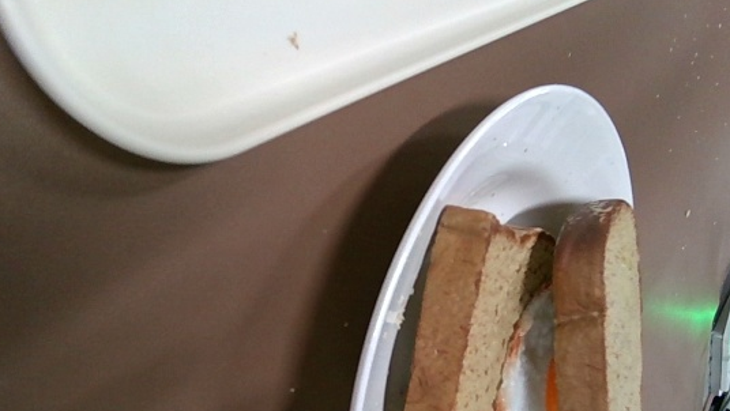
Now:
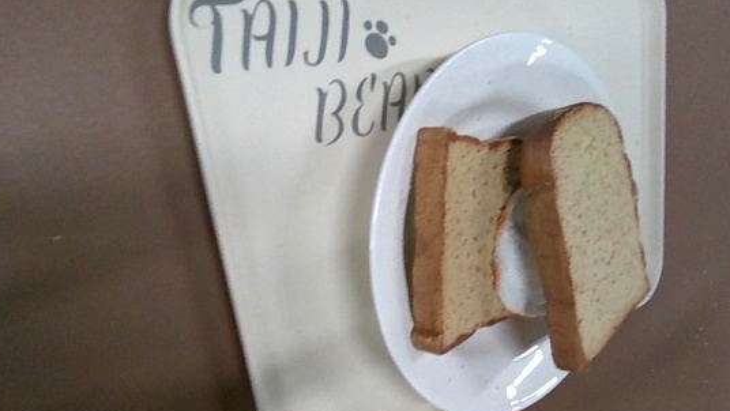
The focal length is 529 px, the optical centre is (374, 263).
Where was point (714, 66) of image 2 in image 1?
out of view
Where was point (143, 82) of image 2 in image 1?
out of view
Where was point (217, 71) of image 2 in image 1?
out of view
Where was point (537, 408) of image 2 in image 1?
hidden
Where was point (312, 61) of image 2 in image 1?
out of view
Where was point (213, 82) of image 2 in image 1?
out of view
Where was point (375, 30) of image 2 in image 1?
out of view
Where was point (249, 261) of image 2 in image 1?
out of view
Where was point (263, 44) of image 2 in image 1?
out of view
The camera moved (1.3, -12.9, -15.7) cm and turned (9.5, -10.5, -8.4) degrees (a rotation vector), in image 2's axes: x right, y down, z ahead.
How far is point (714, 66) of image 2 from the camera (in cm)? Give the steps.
In image 1: out of view, so can't triangulate
Estimated depth ≈ 48.0 cm
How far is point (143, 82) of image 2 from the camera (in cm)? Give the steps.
In image 1: out of view, so can't triangulate
Estimated depth ≈ 21.2 cm
